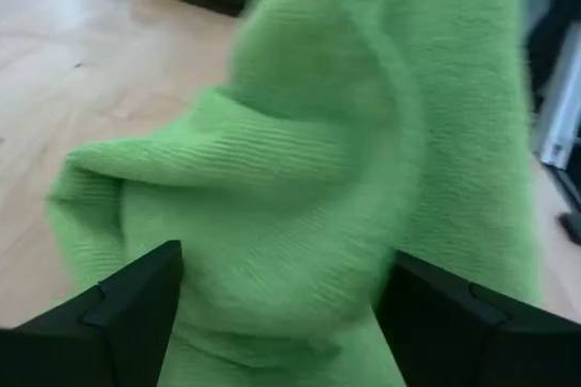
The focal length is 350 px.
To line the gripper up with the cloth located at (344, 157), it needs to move 1.7 centimeters right.
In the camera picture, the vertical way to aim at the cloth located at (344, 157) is up.
